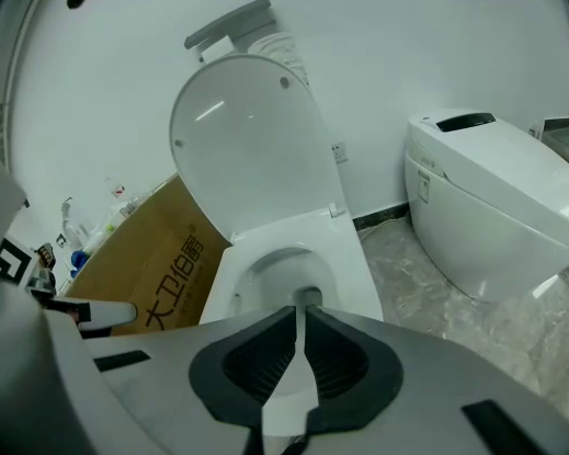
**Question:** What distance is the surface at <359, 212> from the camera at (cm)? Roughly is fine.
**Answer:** 80

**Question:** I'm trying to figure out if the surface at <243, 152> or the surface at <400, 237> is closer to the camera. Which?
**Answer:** surface at <243, 152>

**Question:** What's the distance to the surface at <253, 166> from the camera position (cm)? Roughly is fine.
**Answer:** 36

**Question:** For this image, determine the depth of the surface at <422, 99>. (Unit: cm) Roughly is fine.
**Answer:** 42

